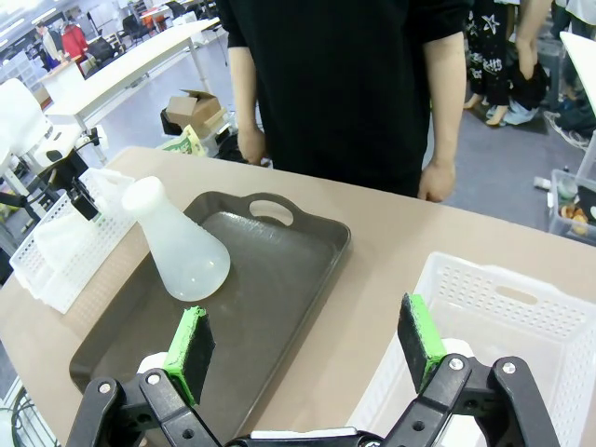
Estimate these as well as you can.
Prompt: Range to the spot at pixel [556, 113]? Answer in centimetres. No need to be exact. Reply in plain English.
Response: It's 177 centimetres away.

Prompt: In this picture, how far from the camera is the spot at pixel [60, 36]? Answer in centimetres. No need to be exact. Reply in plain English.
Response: Roughly 363 centimetres from the viewpoint.

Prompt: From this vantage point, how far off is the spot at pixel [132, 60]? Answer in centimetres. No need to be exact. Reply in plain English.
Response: About 164 centimetres from the camera.

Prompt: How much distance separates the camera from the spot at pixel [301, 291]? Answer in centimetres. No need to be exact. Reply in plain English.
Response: It's about 44 centimetres away.

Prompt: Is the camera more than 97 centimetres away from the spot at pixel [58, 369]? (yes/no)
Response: no

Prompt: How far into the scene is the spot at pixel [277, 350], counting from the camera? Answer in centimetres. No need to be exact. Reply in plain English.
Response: Somewhere near 39 centimetres.

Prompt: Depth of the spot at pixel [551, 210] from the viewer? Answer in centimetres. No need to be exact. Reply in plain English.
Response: Around 129 centimetres.

